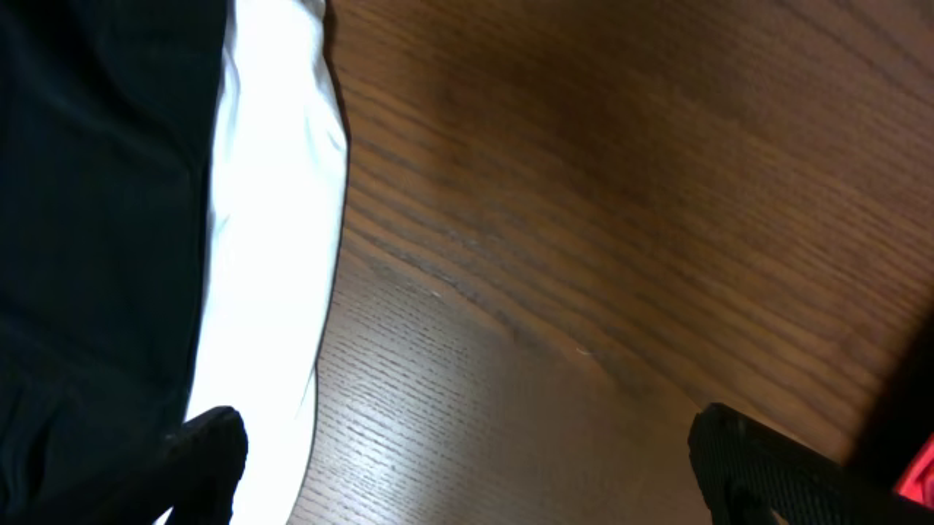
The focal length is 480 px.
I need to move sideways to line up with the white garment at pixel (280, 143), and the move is 8.7 cm left.
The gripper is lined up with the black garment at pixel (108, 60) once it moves 15.6 cm left and 6.2 cm up.
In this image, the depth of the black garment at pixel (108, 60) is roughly 20.3 cm.
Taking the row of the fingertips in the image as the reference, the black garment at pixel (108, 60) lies above it.
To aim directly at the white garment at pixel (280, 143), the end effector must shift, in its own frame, up.
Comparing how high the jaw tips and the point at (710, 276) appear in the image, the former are lower.
